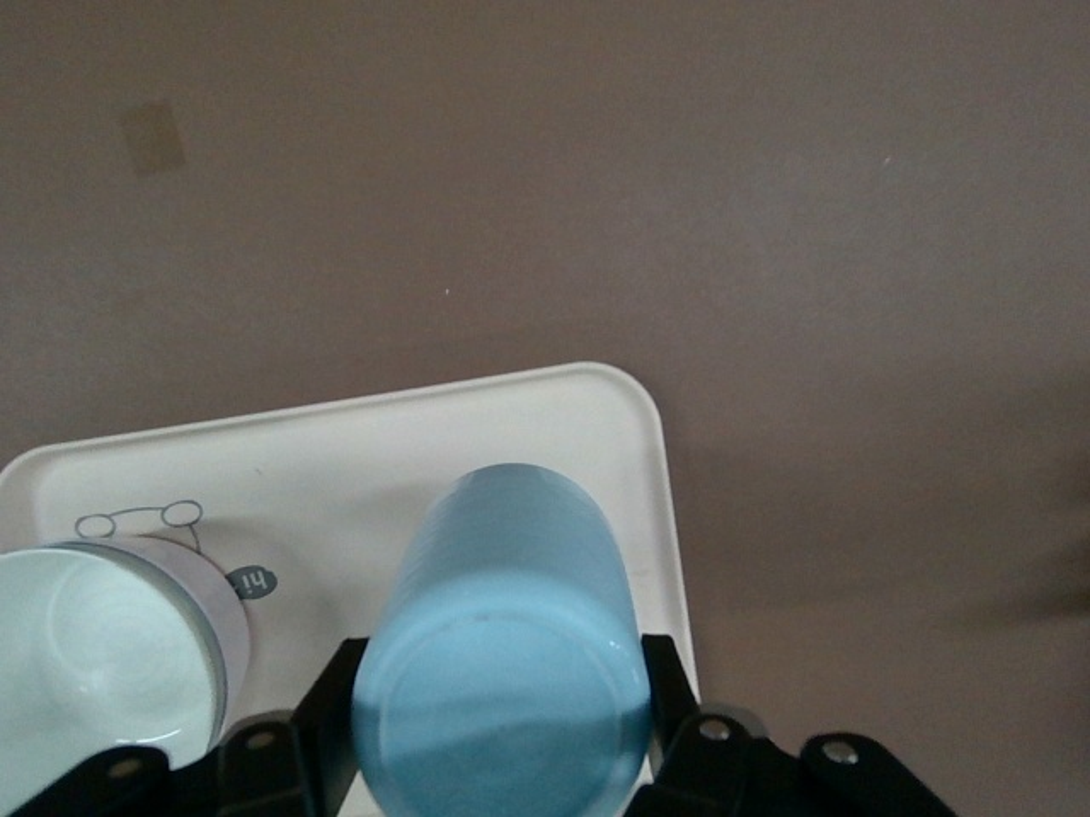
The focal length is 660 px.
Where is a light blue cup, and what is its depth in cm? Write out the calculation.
Position in the image: (501, 693)
Endpoints: (372, 640), (637, 640)
Span in the image = 637 − 372 = 265 px
True span ≈ 5.2 cm
Distance from the camera = focal length × true span ÷ span in the image = 660 × 5.2 ÷ 265 = 13.0 cm
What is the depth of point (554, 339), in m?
0.302
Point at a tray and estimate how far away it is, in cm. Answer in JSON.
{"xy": [304, 501], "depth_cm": 30.5}
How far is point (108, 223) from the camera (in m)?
0.293
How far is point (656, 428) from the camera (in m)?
0.298
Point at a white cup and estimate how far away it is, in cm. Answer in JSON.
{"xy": [123, 630], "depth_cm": 29.4}
